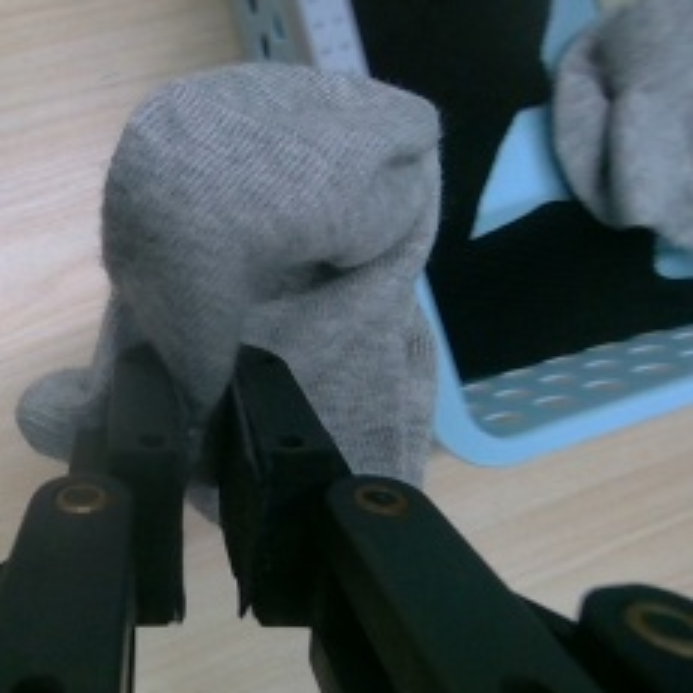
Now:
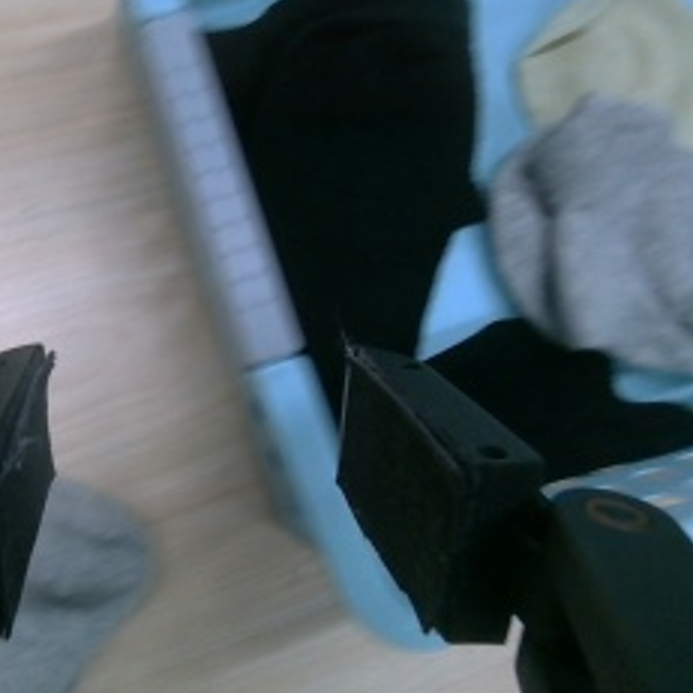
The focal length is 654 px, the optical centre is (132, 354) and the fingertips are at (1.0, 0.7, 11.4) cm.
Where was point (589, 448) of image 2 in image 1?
[634, 316]
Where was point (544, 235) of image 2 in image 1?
[604, 117]
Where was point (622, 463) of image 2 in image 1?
[666, 328]
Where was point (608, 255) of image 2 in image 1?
[665, 137]
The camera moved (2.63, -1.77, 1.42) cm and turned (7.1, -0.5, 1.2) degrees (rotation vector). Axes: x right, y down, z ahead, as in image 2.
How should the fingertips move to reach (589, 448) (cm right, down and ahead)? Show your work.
In image 1: (634, 316)
Lens distortion: small
Corrected for the turn = (634, 316) rotated by (-7.1, 0.5, -1.2) degrees = (643, 387)
Parallax in y = 387 - 448 = -61 px
Pixels from centre = 387 - 354 = 33 px
Depth = (focal length * move down - pixels from centre * move ahead) / parallax = (654 * (-1.77) - 33 * 1.42) / (-61) = (-1157.58 - 46.86) / (-61) = -1204.44 / (-61) = 19.7 cm
Right of the camera: about 13.9 cm
Down from the camera: about 2.9 cm
Offset = (right, down, depth) - fingertips = (13.9, 2.9, 19.7) - (1.0, 0.7, 11.4) = (12.9, 2.2, 8.3) cm
Would the fingertips close on that exact spot? no
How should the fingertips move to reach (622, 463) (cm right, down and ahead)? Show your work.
In image 1: (666, 328)
Lens distortion: small
Corrected for the turn = (666, 328) rotated by (-7.1, 0.5, -1.2) degrees = (677, 398)
Parallax in y = 398 - 463 = -65 px
Pixels from centre = 398 - 354 = 44 px
Depth = (focal length * move down - pixels from centre * move ahead) / parallax = (654 * (-1.77) - 44 * 1.42) / (-65) = (-1157.58 - 62.48) / (-65) = -1220.06 / (-65) = 18.8 cm
Right of the camera: about 14.3 cm
Down from the camera: about 3.2 cm
Offset = (right, down, depth) - fingertips = (14.3, 3.2, 18.8) - (1.0, 0.7, 11.4) = (13.3, 2.5, 7.4) cm
Would the fingertips close on that exact spot? no
